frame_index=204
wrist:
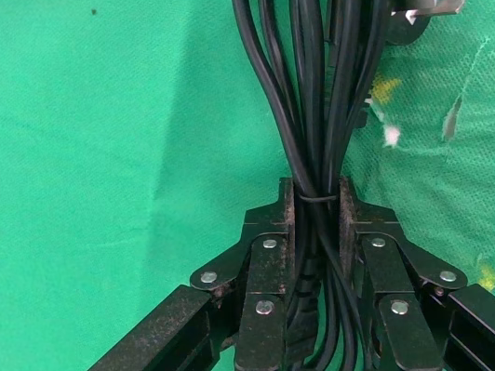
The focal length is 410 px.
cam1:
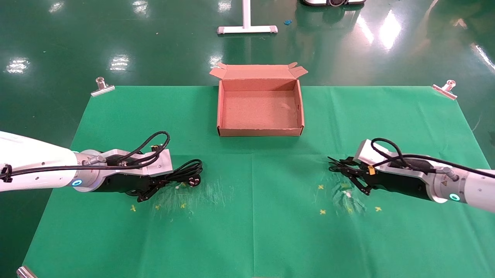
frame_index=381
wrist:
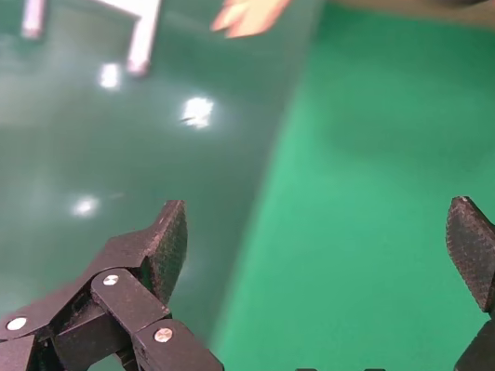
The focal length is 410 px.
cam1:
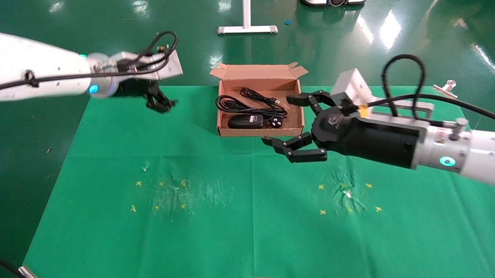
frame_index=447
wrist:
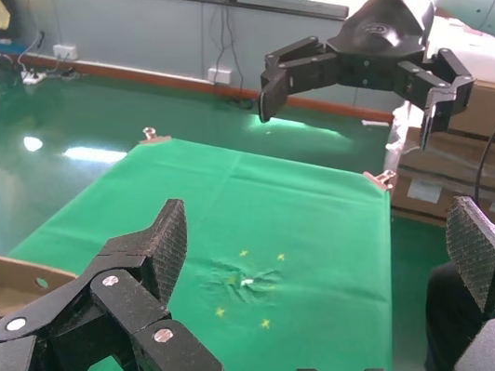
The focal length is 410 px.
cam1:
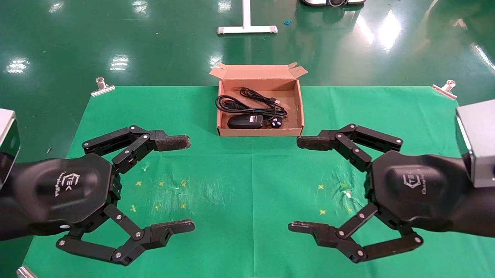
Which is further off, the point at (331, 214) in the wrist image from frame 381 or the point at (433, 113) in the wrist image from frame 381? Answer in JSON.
{"answer": "point at (331, 214) in the wrist image from frame 381"}
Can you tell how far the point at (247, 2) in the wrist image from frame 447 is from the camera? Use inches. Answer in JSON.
{"answer_in": 121.1}
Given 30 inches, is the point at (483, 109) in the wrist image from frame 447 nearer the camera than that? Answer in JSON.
{"answer": false}
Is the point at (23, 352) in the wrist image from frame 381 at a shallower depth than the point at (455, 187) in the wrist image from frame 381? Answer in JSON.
{"answer": true}
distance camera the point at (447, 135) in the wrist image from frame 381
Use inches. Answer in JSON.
{"answer_in": 10.0}
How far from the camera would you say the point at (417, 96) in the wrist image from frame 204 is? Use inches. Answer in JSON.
{"answer_in": 6.0}
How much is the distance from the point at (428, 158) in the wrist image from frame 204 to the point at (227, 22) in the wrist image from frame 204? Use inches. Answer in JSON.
{"answer_in": 3.8}
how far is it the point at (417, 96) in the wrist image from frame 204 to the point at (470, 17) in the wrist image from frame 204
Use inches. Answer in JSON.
{"answer_in": 1.3}
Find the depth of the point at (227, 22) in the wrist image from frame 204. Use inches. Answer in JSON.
{"answer_in": 6.5}
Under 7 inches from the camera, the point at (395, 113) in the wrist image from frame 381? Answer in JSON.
{"answer": false}
